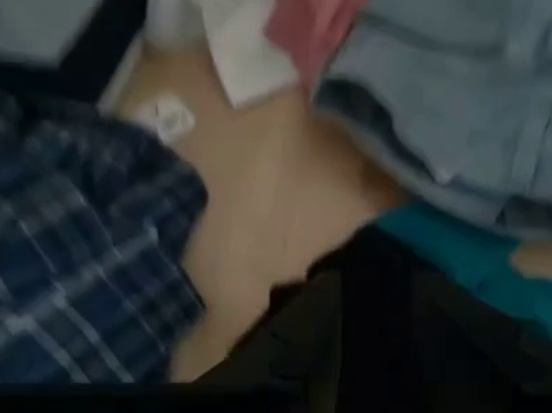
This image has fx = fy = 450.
**is it lined up with the black garment near (363, 350) within 0.05 meters or not
Yes or no?**
no

**How far is the black garment near (363, 350) in front of your fingers, counting only the direction they point? I need it in m.**
approximately 0.158 meters

